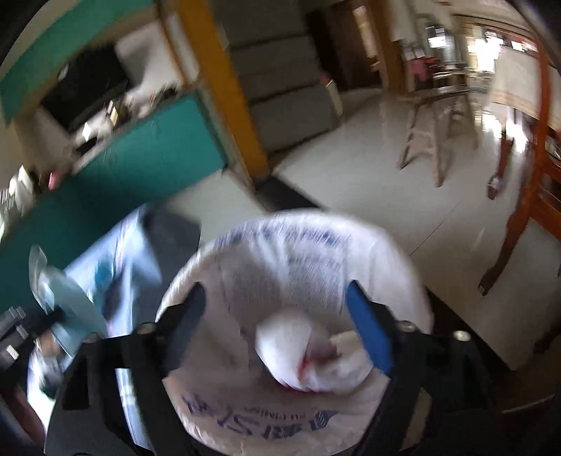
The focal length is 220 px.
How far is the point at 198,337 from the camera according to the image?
0.23 meters

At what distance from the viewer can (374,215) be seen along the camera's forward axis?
0.90 meters

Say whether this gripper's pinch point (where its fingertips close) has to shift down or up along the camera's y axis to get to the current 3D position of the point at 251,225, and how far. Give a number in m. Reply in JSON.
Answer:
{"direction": "up", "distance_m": 0.040}

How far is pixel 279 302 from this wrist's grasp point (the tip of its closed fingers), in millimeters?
230

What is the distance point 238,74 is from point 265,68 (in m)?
0.22

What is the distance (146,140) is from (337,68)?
4.07m

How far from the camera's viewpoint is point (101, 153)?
121.2 centimetres

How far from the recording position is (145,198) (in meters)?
1.58

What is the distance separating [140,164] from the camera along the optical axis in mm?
1429

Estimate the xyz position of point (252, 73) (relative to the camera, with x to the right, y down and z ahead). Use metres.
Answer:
(-0.190, -1.152, 1.309)

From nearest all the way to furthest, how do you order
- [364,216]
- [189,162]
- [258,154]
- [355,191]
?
1. [364,216]
2. [355,191]
3. [258,154]
4. [189,162]

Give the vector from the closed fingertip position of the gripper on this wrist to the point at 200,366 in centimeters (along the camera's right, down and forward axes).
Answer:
(-9.3, 12.8, 7.5)

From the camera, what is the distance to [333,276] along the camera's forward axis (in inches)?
11.69

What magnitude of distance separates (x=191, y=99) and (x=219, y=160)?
0.59 meters

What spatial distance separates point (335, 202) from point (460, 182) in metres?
0.76

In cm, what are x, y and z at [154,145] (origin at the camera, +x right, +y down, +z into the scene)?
(-97.4, -64.9, 141.8)

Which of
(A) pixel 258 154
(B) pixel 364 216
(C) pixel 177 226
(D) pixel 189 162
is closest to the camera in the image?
(C) pixel 177 226

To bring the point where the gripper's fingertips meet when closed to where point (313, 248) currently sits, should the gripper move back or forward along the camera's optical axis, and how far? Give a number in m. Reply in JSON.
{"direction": "forward", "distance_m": 0.162}

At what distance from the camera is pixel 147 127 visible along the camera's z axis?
131.8cm

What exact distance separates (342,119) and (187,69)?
1660 millimetres

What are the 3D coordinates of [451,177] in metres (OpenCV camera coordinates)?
(0.974, -0.280, 0.901)

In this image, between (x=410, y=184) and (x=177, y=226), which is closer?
(x=177, y=226)

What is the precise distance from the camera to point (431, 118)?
733 mm

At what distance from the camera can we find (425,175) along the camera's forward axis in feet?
3.23

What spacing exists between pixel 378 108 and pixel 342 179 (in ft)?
5.67

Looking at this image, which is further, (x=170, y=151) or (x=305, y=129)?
(x=305, y=129)

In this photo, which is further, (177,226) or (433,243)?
(433,243)
